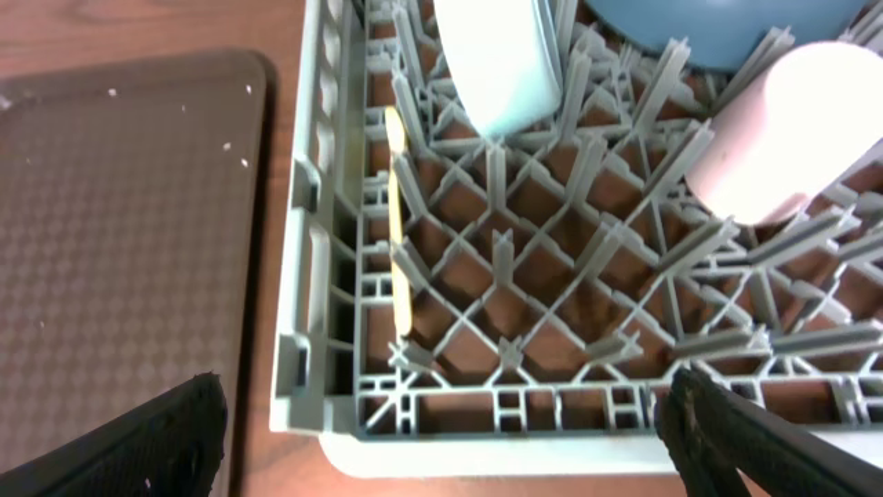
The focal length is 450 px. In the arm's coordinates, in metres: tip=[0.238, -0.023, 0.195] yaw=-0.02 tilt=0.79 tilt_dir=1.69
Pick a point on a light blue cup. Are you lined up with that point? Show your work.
Light blue cup: pixel (725, 26)
Going straight down, the gripper lands at: (481, 411)
Error right in the picture ≈ 0.151 m
Error up in the picture ≈ 0.209 m
Picture right, in the arm's axes = (cos(yaw), sin(yaw)) = (cos(-0.02), sin(-0.02)) = (1.000, -0.020)
Picture up, in the arm's axes = (-sin(yaw), cos(yaw)) = (0.020, 1.000)
Move = error right * picture right + error up * picture up = 0.151 * (1.000, -0.020) + 0.209 * (0.020, 1.000) = (0.155, 0.206) m
Target = tip + move = (0.238, -0.023) + (0.155, 0.206) = (0.393, 0.183) m
Length of the move = sqrt(0.155^2 + 0.206^2) = 0.258 m
Lined up (within 0.02 m)? 0.258 >= 0.02, so no
